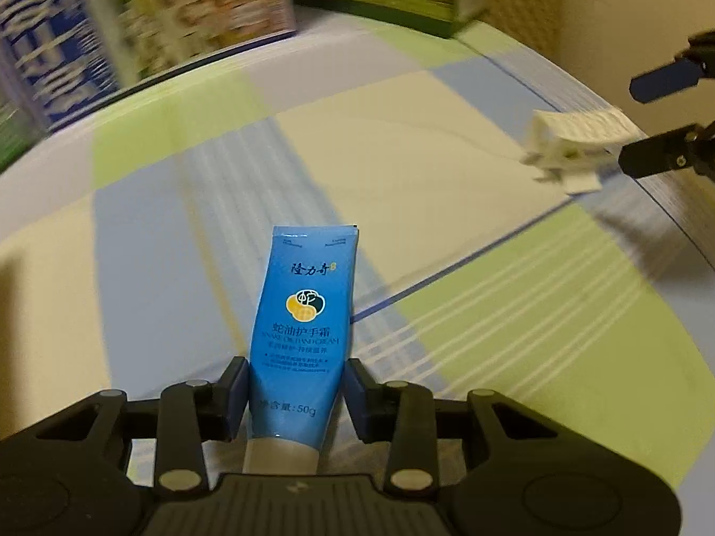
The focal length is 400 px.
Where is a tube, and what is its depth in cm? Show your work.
Pixel: (301, 327)
Endpoints: (251, 345), (346, 353)
Size in pixels = √((346 − 251)² + (353 − 345)²) = 95 px
True size ≈ 3.9 cm
Depth = focal length × true size / size in pixels = 400 × 3.9 / 95 = 16.4 cm
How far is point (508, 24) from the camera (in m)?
0.536
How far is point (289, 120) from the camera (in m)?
0.274
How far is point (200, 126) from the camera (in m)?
0.284
